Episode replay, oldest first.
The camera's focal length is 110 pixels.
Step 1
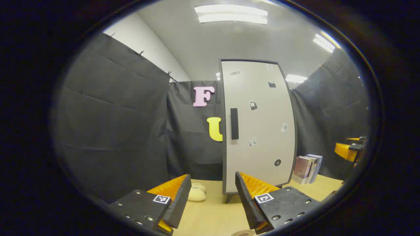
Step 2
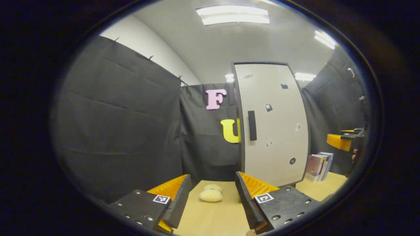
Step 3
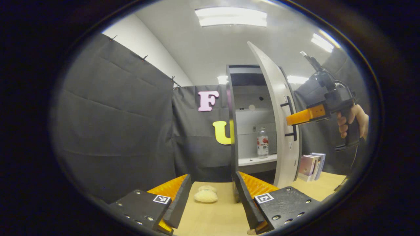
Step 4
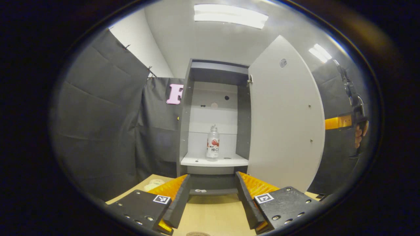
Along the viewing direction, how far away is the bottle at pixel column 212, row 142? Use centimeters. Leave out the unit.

54.5

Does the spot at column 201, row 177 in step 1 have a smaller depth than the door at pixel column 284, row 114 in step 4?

no

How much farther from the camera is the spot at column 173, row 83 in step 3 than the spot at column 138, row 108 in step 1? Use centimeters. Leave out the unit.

62.3

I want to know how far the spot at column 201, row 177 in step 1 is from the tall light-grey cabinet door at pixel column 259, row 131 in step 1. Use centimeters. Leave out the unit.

93.7

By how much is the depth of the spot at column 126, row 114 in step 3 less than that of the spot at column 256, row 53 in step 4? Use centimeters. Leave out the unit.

122.7

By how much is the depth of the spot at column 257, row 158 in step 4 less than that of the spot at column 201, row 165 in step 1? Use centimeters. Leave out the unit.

65.0

